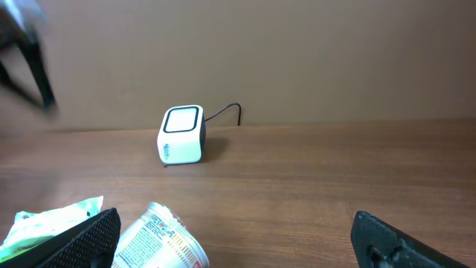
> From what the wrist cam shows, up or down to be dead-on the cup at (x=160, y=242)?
To face the cup at (x=160, y=242) head-on, the arm should shift in its camera frame down.
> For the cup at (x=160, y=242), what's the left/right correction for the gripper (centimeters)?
The sideways correction needed to align the end effector with the cup at (x=160, y=242) is 7.2 centimetres left.
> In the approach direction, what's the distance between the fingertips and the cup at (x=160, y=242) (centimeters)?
The approach depth from the fingertips to the cup at (x=160, y=242) is about 9.2 centimetres.
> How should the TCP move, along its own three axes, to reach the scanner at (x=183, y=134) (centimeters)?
The fingertips will meet the scanner at (x=183, y=134) after a gripper-frame move of 10.9 centimetres left, 13.3 centimetres down and 37.0 centimetres forward.
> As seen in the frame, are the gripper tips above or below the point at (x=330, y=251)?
The gripper tips appear above the point at (x=330, y=251) in the frame.
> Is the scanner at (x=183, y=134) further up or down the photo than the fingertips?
In the photo, the scanner at (x=183, y=134) appears further up.
